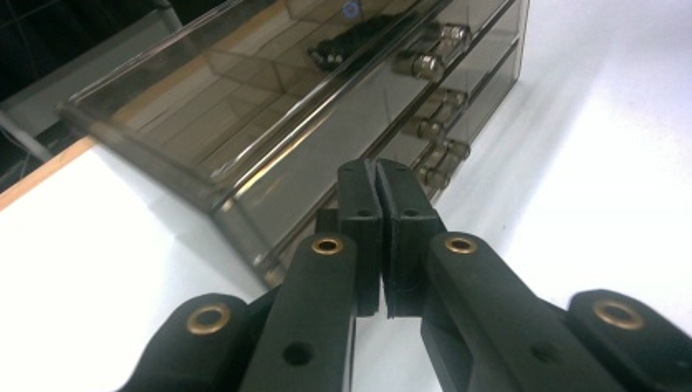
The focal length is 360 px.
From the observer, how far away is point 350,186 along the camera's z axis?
0.095 metres

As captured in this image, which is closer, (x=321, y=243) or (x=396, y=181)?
(x=321, y=243)

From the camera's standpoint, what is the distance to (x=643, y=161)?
19.4 centimetres

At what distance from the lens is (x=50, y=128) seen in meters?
1.438

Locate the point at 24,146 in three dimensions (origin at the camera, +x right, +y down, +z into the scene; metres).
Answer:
(-1.187, -0.183, 1.311)

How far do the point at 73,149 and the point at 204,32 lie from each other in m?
0.271

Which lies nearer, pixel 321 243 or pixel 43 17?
pixel 321 243

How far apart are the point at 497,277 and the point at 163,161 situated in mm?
98

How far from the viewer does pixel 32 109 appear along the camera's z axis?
1.307 meters

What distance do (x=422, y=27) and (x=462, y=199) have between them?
10.0 cm

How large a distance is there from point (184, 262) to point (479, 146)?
198mm

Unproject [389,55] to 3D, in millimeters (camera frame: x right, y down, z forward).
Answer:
(16, -51, 130)

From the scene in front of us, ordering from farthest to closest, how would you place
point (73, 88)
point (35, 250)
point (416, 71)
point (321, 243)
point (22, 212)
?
point (73, 88) > point (22, 212) > point (35, 250) > point (416, 71) > point (321, 243)

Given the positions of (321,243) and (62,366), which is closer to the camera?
(321,243)

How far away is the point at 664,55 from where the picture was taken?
24.6cm

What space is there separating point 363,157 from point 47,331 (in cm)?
21.5

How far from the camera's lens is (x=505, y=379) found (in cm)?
4.7

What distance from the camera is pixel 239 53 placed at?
225mm

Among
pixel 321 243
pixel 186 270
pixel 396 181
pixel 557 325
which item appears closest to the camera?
pixel 557 325

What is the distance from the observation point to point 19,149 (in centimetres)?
136.2

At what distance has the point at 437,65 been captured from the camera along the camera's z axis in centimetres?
14.2

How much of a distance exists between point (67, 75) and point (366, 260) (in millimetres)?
1760

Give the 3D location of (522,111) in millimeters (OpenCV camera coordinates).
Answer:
(118, -57, 240)
